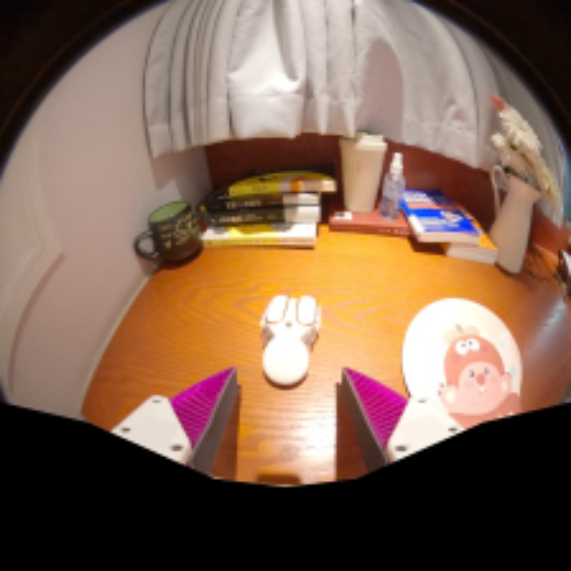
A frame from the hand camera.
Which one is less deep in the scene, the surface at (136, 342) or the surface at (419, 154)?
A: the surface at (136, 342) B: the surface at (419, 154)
A
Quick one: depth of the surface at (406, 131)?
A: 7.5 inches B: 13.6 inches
B
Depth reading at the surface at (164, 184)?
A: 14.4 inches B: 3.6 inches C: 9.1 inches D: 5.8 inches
A
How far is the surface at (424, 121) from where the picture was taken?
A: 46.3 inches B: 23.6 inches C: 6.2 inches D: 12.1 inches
D
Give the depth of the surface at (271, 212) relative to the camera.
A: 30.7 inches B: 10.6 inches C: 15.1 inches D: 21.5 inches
C
